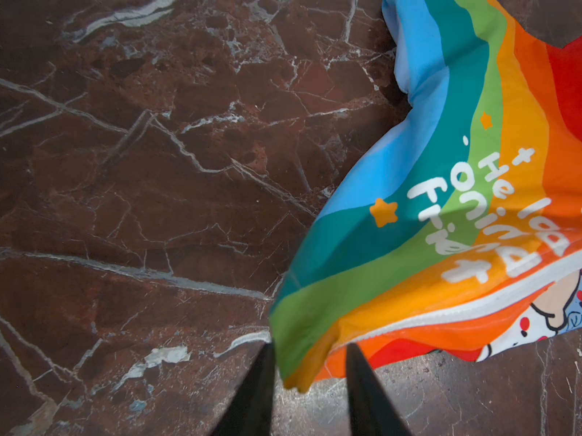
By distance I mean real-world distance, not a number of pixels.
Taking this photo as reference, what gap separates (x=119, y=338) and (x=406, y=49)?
334 millimetres

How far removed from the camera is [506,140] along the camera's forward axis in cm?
17.0

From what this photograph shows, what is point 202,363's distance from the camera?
205mm

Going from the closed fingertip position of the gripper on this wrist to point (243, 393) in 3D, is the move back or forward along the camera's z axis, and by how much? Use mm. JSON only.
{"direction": "back", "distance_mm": 22}

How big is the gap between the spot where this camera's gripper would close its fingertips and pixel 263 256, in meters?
0.13

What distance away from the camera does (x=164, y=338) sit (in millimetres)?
204

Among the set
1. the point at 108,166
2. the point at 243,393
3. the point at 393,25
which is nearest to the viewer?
the point at 243,393

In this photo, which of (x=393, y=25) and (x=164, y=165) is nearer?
(x=164, y=165)

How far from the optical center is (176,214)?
0.709 feet

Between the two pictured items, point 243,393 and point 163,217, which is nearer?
point 243,393

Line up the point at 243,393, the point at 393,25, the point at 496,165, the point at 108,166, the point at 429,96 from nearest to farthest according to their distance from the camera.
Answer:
the point at 243,393
the point at 496,165
the point at 429,96
the point at 108,166
the point at 393,25

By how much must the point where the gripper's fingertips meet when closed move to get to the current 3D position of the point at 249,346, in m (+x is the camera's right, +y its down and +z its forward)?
(-0.041, 0.050, 0.116)

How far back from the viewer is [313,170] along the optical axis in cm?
23.4

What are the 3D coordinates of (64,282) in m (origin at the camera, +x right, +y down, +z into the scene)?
(-0.171, 0.046, 0.202)

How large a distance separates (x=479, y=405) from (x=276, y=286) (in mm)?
228

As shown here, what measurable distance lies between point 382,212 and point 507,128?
0.379 feet

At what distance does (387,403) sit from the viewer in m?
0.06

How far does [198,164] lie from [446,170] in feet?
0.66

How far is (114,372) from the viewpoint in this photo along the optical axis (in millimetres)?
198

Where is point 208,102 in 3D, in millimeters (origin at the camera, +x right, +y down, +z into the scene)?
(-73, -99, 230)

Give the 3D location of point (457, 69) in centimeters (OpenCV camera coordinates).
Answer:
(14.0, -11.6, 19.3)

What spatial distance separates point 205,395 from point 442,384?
0.704 feet

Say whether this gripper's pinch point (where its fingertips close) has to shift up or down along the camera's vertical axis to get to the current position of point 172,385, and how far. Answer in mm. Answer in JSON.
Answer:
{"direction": "down", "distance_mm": 72}

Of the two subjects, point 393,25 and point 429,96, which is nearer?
point 429,96

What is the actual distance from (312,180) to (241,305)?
12.2 centimetres

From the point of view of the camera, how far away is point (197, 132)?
22.6cm

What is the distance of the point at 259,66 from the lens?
24.0 centimetres
